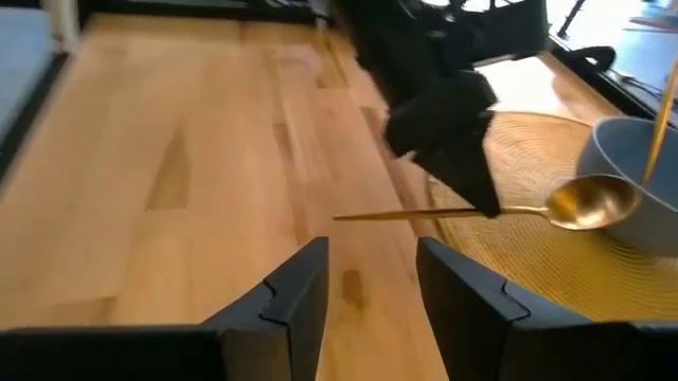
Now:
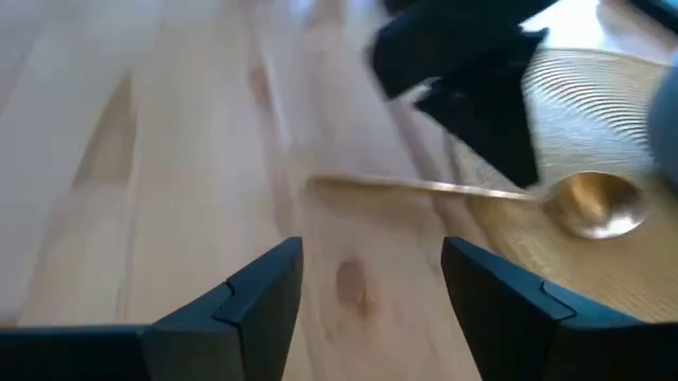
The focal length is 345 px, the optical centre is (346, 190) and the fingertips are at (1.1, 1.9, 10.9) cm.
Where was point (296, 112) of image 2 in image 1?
[310, 157]
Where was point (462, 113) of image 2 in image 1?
[444, 165]
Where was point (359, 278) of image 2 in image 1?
[357, 283]
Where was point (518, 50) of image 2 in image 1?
[477, 125]
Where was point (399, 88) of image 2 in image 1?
[403, 151]
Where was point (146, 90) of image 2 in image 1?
[197, 135]
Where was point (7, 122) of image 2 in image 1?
[96, 157]
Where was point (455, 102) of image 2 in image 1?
[439, 158]
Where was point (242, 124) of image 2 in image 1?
[269, 165]
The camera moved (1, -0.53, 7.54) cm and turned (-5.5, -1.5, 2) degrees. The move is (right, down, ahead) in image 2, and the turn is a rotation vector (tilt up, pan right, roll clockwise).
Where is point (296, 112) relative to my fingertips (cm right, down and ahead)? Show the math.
Same point in image 1: (310, 157)
Lens distortion: small
With the camera's turn undone = (310, 157) rotated by (5.5, 1.5, -2) degrees = (317, 124)
Disparity in x = 317 - 296 = 21 px
Pixels from centre = 317 - 346 = -29 px
Depth = (focal length · move right - pixels from centre · move ahead) / disparity = (345 · 1 - (-29) · 7.54) / 21 = (345 - (-218.66)) / 21 = 563.66 / 21 = 26.8 cm
Right of the camera = (x - centre x) · depth / focal length = (296 - 346) · 26.8 / 345 = -3.9 cm
Down from the camera = (y - centre y) · depth / focal length = (112 - 190) · 26.8 / 345 = -6.1 cm
From the fingertips = (right, down, depth) - fingertips = (-3.9, -6.1, 26.8) - (1.1, 1.9, 10.9) = (-5.0, -8.0, 15.9) cm
Would closing now pinch that exact spot? no
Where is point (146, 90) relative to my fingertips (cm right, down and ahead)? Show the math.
Same point in image 1: (197, 135)
Lens distortion: small
With the camera's turn undone = (197, 135) rotated by (5.5, 1.5, -2) degrees = (202, 106)
Disparity in x = 202 - 146 = 56 px
Pixels from centre = 202 - 346 = -144 px
Depth = (focal length · move right - pixels from centre · move ahead) / disparity = (345 · 1 - (-144) · 7.54) / 56 = (345 - (-1085.76)) / 56 = 1430.76 / 56 = 25.5 cm
Right of the camera = (x - centre x) · depth / focal length = (146 - 346) · 25.5 / 345 = -14.8 cm
Down from the camera = (y - centre y) · depth / focal length = (90 - 190) · 25.5 / 345 = -7.4 cm
From the fingertips = (right, down, depth) - fingertips = (-14.8, -7.4, 25.5) - (1.1, 1.9, 10.9) = (-15.9, -9.3, 14.6) cm
Would closing now pinch that exact spot? no
